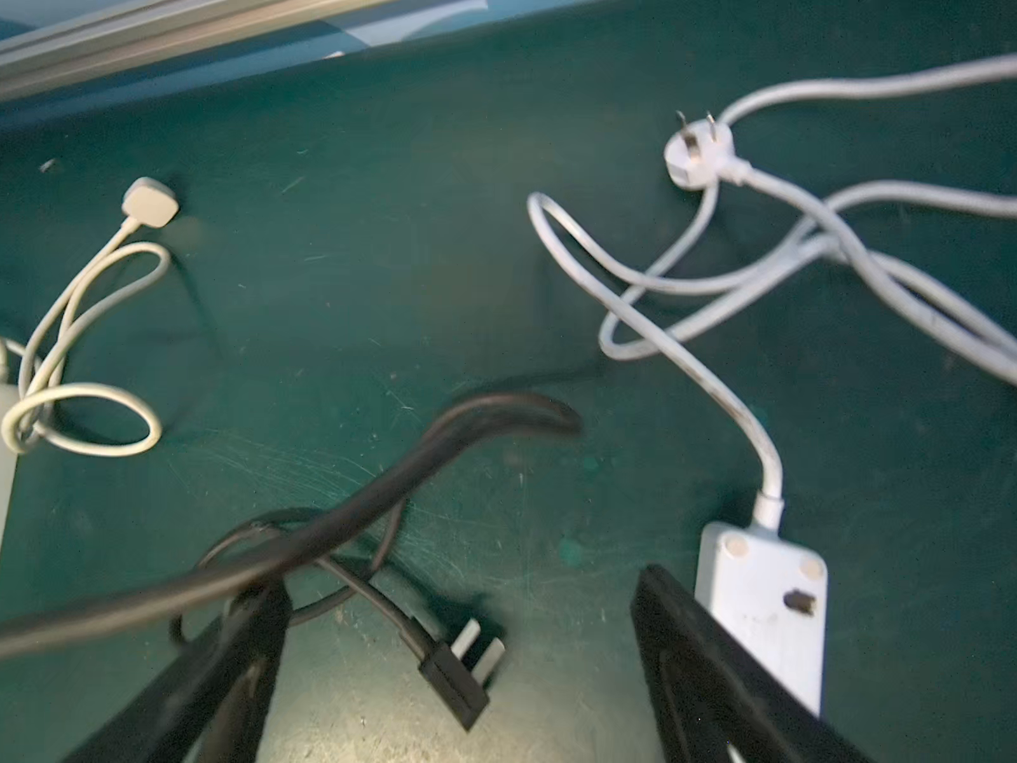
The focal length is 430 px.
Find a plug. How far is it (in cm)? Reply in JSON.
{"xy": [458, 685], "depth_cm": 21.2}
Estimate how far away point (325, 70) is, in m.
0.395
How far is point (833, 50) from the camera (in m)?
0.276
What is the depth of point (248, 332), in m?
0.334
